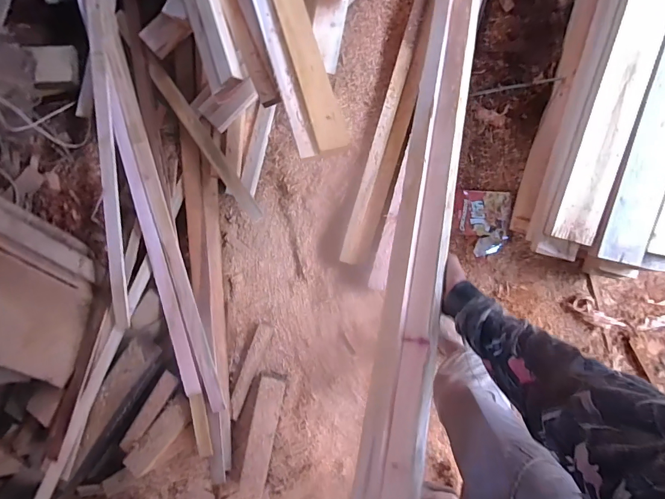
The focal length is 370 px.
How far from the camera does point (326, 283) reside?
4.069 ft

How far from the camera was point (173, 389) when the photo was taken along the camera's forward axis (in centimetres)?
124.2

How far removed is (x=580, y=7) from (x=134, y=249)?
4.961 ft

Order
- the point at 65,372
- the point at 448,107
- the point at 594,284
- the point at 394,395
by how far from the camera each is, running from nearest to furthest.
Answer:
the point at 394,395
the point at 448,107
the point at 594,284
the point at 65,372

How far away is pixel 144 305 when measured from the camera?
119.9cm

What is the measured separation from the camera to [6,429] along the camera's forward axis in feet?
4.19

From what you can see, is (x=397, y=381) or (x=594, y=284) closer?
(x=397, y=381)

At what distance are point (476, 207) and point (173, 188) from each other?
961 millimetres

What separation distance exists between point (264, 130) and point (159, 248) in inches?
19.96

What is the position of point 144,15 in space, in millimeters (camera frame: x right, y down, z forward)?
(-573, -713, 1119)

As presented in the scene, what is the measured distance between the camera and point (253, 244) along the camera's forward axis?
1.28m

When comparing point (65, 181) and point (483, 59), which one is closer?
point (483, 59)

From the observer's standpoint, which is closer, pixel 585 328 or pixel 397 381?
pixel 397 381

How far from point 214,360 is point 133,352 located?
247mm

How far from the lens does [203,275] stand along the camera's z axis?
3.985 ft

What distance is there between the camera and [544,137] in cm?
103.8

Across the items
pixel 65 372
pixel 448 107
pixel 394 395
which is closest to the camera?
pixel 394 395

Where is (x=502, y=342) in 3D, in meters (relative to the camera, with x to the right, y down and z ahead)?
(0.222, 0.121, 0.482)

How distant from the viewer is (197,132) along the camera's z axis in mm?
1140

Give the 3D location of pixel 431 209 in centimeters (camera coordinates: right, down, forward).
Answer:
(17.8, -7.2, 66.1)

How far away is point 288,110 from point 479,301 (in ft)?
2.02

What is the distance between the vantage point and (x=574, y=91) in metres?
0.94

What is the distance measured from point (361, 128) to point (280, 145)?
269 mm
